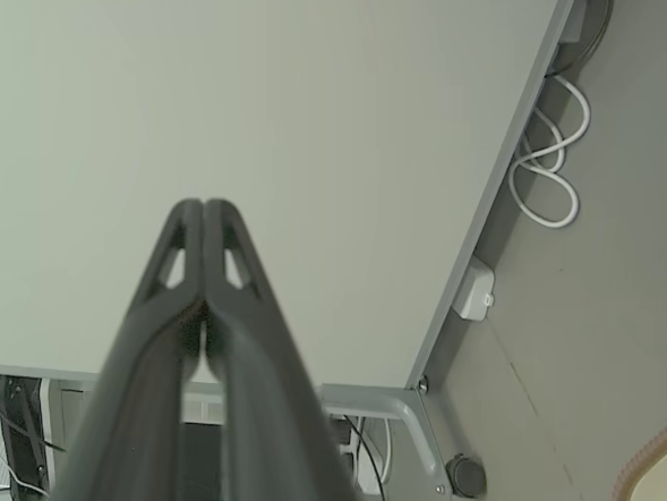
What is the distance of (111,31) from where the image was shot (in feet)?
2.02

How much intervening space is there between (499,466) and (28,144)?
0.85 meters

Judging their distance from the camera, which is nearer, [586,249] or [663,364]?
[663,364]

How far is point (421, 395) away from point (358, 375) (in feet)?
0.59

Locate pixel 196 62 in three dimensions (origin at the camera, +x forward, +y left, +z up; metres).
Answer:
(0.661, 0.170, 0.237)

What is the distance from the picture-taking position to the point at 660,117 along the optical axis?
26.52 inches

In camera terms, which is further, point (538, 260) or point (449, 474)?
point (449, 474)

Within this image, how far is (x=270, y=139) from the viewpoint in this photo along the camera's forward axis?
746 mm

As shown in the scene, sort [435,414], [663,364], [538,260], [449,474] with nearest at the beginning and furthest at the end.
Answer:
[663,364] → [538,260] → [449,474] → [435,414]

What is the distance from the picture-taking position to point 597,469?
2.475 feet

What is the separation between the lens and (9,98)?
0.63m

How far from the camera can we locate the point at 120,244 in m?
0.80

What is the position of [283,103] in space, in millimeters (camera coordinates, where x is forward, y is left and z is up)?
(720, 65, 194)

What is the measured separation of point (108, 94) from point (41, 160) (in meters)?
0.14

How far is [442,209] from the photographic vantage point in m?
0.87

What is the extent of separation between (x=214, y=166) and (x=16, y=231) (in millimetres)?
320

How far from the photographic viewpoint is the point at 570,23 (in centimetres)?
77.7

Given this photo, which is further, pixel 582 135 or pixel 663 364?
pixel 582 135

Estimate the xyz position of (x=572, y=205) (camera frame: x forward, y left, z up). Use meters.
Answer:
(0.808, -0.310, 0.063)

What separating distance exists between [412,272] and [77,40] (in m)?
0.61

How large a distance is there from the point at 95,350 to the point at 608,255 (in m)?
0.77

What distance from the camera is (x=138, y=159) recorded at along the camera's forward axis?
0.72 metres

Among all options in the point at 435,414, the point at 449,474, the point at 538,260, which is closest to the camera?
the point at 538,260
